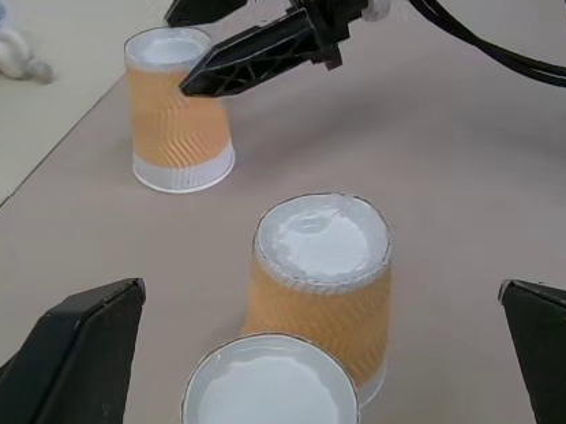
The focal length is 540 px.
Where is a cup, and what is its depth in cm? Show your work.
Pixel: (182, 138)
Edges: (174, 29), (185, 191)
Size in pixels = √((185 - 174)² + (191 - 29)²) = 162 px
Physical size ≈ 10.0 cm
Distance from the camera = focal length × physical size / size in pixels = 540 × 10.0 / 162 = 33.3 cm
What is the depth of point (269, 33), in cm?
28.2
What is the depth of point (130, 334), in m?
0.10
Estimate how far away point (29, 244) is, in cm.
32.0
